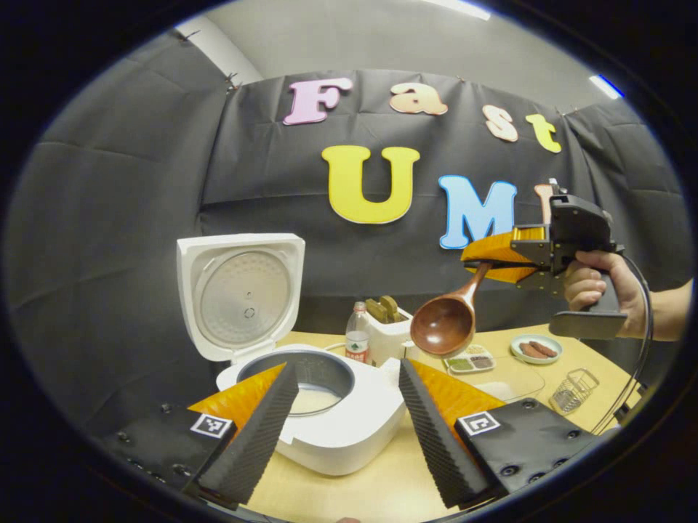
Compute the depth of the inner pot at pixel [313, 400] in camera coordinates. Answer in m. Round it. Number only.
0.45
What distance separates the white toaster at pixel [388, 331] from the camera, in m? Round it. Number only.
0.59
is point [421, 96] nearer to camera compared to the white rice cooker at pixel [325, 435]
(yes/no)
no
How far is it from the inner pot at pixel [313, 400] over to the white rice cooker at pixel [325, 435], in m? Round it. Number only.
0.28
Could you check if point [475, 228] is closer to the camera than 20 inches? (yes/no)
no
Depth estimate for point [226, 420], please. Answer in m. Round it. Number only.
0.06
